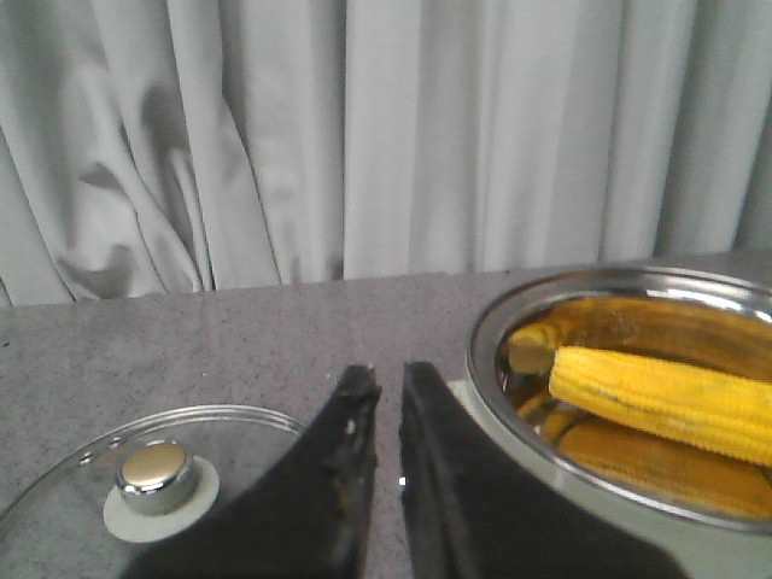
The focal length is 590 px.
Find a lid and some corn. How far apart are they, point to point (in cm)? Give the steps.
Lid: at (164, 471), depth ≈ 36.3 cm
Corn: at (714, 410), depth ≈ 35.8 cm
Gap across the image ≈ 33.2 cm
Depth gap = 36.3 − 35.8 = 0.5 cm
Total distance = √(gap across the image² + depth gap²) = √(33.2² + 0.5²) = 33.2 cm
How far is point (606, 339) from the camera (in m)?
0.430
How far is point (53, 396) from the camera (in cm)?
54.1
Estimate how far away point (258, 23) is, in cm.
61.7
